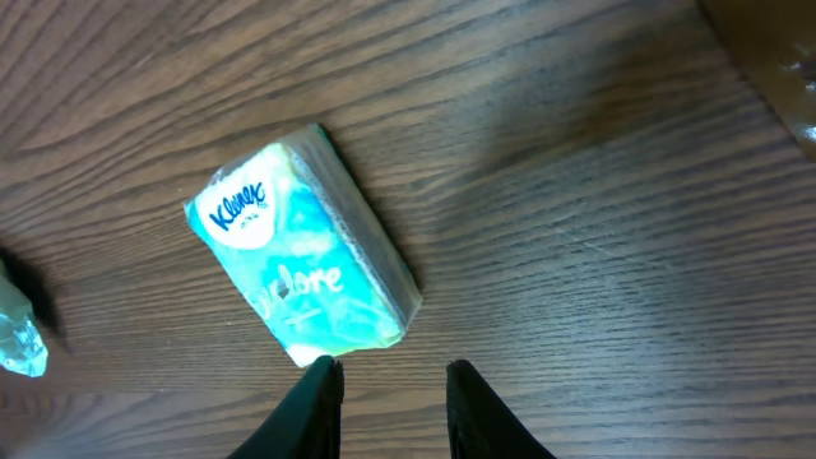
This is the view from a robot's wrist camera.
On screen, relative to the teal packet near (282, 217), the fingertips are lower.
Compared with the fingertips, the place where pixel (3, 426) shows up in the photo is lower.
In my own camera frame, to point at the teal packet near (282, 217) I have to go up.
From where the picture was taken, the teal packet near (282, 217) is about 12.6cm away.
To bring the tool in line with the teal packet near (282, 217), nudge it left.
